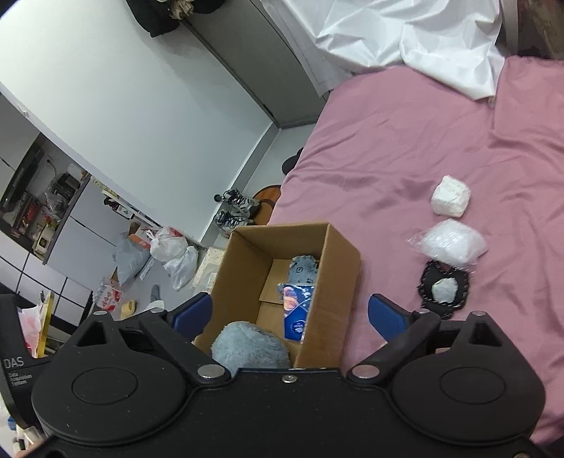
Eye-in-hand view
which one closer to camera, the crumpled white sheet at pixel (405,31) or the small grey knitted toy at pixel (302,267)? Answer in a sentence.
Comparing how far the crumpled white sheet at pixel (405,31) and the small grey knitted toy at pixel (302,267) are from the camera, the nearer is the small grey knitted toy.
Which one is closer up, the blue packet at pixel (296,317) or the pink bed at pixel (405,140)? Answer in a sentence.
Of the blue packet at pixel (296,317) and the pink bed at pixel (405,140), the camera is closer to the blue packet.
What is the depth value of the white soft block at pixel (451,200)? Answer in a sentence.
The camera sees the white soft block at pixel (451,200) at a depth of 257 millimetres.
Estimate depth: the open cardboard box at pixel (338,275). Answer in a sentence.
The image puts the open cardboard box at pixel (338,275) at a depth of 266 millimetres.
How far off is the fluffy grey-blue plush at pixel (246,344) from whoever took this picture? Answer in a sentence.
The distance between the lens and the fluffy grey-blue plush at pixel (246,344) is 268 millimetres.
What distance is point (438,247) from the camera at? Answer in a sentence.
The range from the camera to point (438,247) is 233 millimetres.
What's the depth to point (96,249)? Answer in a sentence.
From where the picture was taken, point (96,249) is about 1881 millimetres away.
